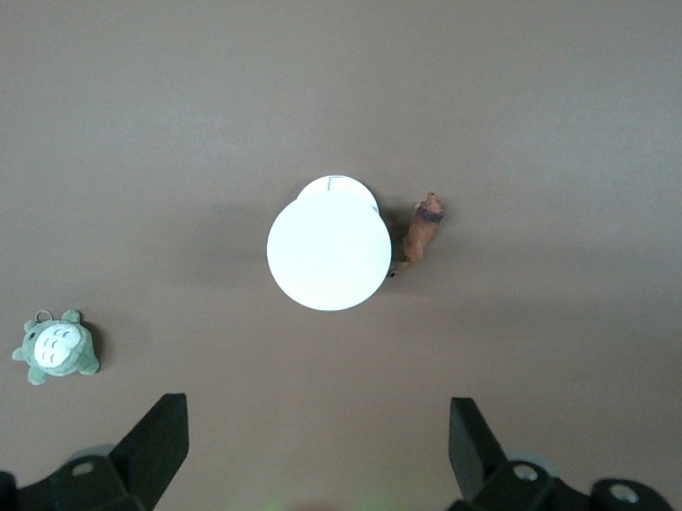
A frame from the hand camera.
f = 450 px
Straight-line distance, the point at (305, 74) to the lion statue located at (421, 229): 26.2 cm.
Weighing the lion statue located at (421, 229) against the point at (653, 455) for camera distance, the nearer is the lion statue located at (421, 229).
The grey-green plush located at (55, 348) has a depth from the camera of 60.7 cm.
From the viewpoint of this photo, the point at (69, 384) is 68.0 cm away.
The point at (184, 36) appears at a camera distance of 59.9 cm.
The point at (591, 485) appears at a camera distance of 68.2 cm.
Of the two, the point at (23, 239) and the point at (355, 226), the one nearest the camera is the point at (355, 226).
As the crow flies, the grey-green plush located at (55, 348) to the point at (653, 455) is 88.9 cm.
